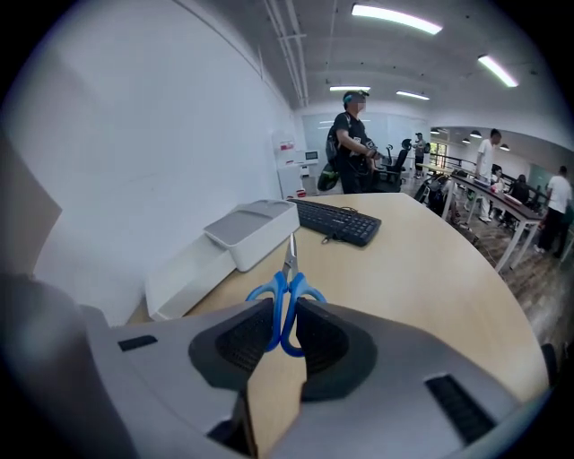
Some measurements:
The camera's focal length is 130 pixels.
What distance separates the white box at <178, 274> from the camera in cm? 30.7 centimetres
Distance of the shallow white lid-like tray at <255, 228> relative to the black keyboard at <337, 220> in cm? 24.8 centimetres
Work out how far the white box at <178, 274> is from point <175, 231>. Report lengths in cm. 18.6 centimetres
